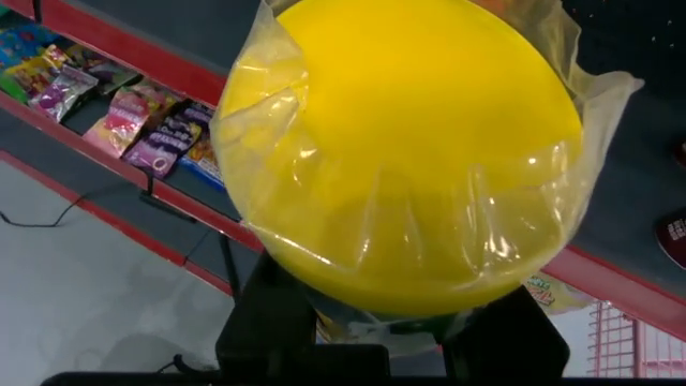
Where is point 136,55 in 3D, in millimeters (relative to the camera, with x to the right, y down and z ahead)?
(-243, -167, 417)

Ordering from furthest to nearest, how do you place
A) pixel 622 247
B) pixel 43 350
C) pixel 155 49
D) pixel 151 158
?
pixel 43 350 > pixel 151 158 > pixel 155 49 > pixel 622 247

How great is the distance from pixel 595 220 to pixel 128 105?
92.3cm

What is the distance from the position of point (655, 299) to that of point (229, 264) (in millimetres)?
1006

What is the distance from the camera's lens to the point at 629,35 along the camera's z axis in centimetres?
45.1

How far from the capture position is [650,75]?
47.3 cm

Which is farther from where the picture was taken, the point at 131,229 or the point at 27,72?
the point at 131,229

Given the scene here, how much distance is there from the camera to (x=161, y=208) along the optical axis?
1150mm

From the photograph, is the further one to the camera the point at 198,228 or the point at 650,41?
the point at 198,228

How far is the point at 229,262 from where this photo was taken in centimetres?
110.2

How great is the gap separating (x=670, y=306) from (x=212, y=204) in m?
0.730

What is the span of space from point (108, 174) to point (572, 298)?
134.2cm

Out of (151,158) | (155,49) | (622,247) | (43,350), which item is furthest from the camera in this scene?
(43,350)

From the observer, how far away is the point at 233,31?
438mm

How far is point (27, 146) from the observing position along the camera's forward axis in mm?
1210

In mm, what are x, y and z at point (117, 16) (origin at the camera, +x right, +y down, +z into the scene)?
(-271, -217, 425)

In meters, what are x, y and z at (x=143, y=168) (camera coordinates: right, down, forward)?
(-0.439, -0.059, 0.780)

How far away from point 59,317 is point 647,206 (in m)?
1.403

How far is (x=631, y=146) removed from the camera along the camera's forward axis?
0.423 metres

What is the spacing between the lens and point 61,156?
1.208 meters

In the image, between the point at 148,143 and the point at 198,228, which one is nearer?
the point at 148,143

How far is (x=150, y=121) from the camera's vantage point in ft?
2.720

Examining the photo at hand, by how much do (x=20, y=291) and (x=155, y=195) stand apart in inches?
27.23
